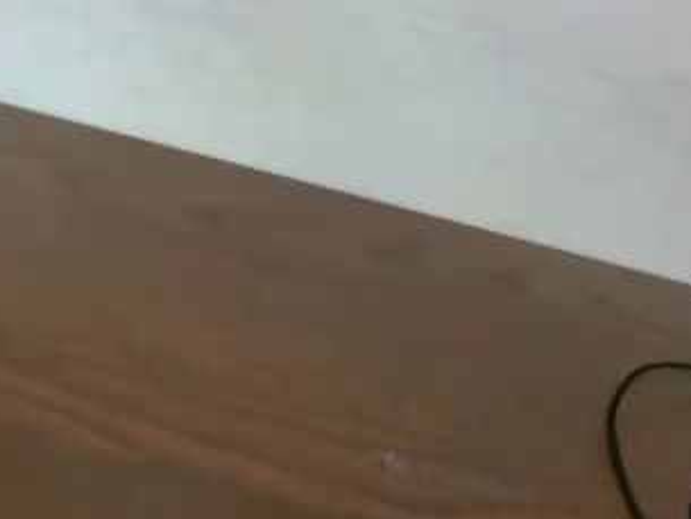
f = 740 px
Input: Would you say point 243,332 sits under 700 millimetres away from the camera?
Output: yes
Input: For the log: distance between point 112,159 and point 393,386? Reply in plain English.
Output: distance from point 112,159 to point 393,386 is roughly 311 millimetres
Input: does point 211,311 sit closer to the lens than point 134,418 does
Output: no
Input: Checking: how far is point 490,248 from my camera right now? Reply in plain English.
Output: Judging by eye, point 490,248 is 597 millimetres from the camera.
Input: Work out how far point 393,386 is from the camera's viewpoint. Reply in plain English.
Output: The camera is separated from point 393,386 by 408 millimetres.
